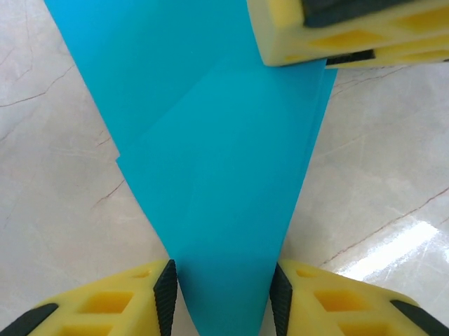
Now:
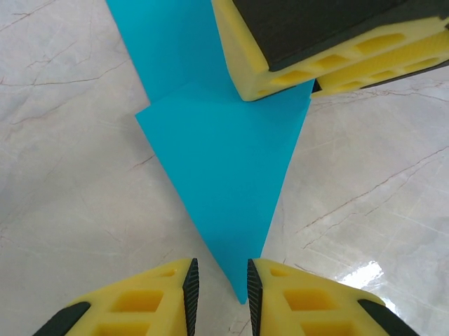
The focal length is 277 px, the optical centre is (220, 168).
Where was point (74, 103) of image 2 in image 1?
[22, 130]
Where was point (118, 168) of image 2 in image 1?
[81, 205]
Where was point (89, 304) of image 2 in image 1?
on the gripper
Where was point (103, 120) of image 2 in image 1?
[57, 147]
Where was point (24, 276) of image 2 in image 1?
out of view
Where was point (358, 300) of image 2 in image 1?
on the gripper
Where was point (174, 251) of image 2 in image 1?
hidden
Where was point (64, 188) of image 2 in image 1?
[25, 234]
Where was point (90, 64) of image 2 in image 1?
[33, 76]
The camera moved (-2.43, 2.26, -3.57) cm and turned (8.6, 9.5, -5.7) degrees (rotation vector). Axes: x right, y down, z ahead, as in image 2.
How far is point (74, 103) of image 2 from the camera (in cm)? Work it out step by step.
In image 1: (22, 130)
Lens distortion: small
With the camera's turn undone = (22, 130) rotated by (-8.6, -9.5, 5.7) degrees = (-50, 145)
Disparity in x = -50 - 74 = -124 px
Pixels from centre = -50 - 220 = -270 px
Depth = (focal length * move right - pixels from centre * move ahead) / disparity = (277 * (-2.43) - (-270) * (-3.57)) / (-124) = (-673.11 - 963.9) / (-124) = -1637.01 / (-124) = 13.2 cm
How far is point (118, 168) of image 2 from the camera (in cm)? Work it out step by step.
In image 1: (81, 205)
Lens distortion: small
With the camera's turn undone = (81, 205) rotated by (-8.6, -9.5, 5.7) degrees = (6, 236)
Disparity in x = 6 - 118 = -112 px
Pixels from centre = 6 - 220 = -214 px
Depth = (focal length * move right - pixels from centre * move ahead) / disparity = (277 * (-2.43) - (-214) * (-3.57)) / (-112) = (-673.11 - 763.98) / (-112) = -1437.09 / (-112) = 12.8 cm
